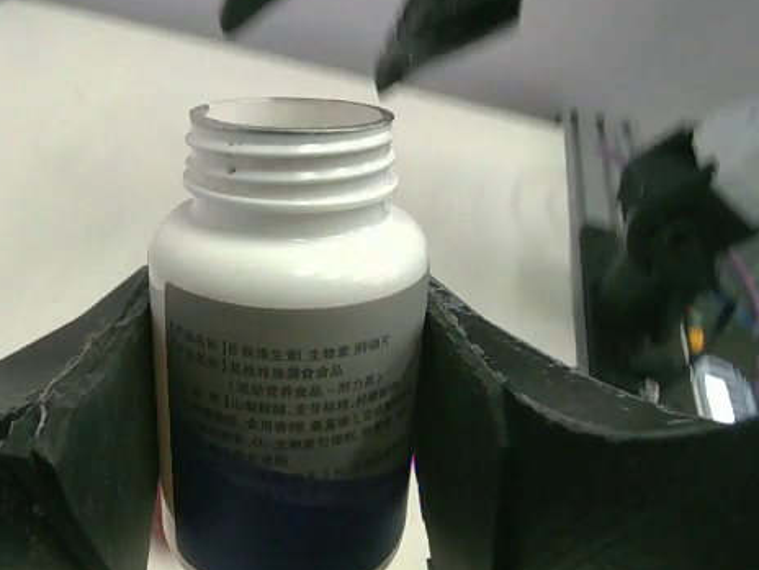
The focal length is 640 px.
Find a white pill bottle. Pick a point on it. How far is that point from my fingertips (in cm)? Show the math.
Where the fingertips would meet: pixel (288, 282), depth ≈ 14.9 cm
White pill bottle: pixel (290, 272), depth ≈ 9.5 cm
Forward = object depth − fingertip depth = 9.5 − 14.9 = -5.4 cm
Right of the fingertips ≈ 0.0 cm
Down from the fingertips ≈ -0.8 cm
Straight-line distance = √(forward² + right² + down²) = √((-5.4)² + 0.0² + (-0.8)²) = 5.5 cm
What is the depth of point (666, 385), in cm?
45.7
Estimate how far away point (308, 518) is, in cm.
10.3
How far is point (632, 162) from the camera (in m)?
0.46
